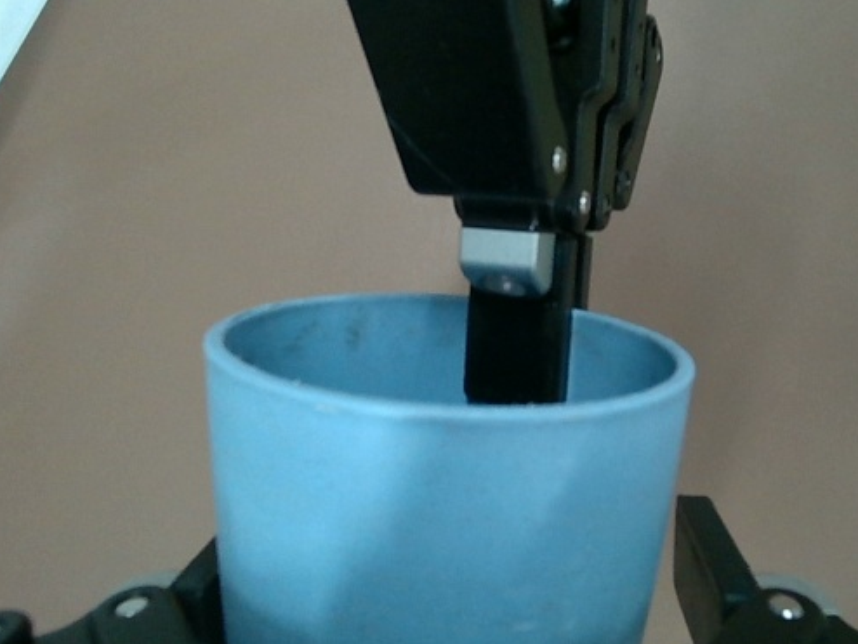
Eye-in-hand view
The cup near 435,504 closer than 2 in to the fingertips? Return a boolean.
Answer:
false
